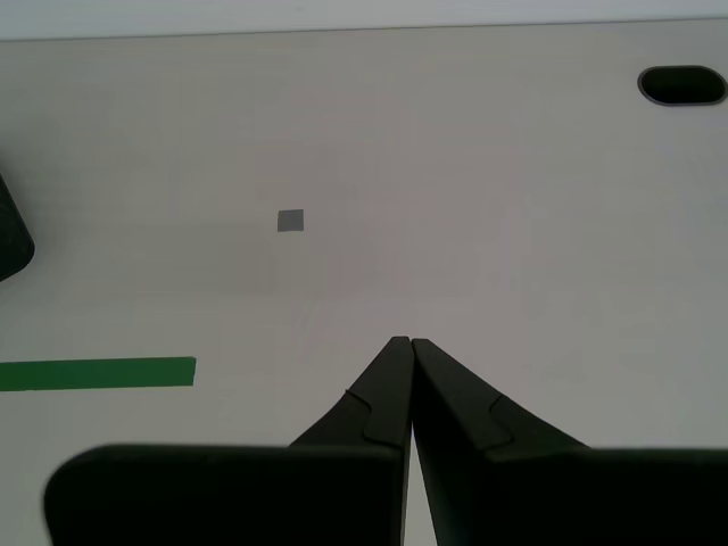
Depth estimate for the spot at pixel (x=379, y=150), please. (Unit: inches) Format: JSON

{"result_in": 17.5}

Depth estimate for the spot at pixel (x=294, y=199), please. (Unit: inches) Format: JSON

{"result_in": 16.6}

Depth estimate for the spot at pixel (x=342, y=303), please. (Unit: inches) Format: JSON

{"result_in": 14.8}

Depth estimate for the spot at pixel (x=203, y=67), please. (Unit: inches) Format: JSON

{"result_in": 19.5}

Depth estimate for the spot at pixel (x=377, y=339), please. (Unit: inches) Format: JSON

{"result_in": 14.3}

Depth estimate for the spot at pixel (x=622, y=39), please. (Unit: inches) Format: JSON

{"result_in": 19.7}

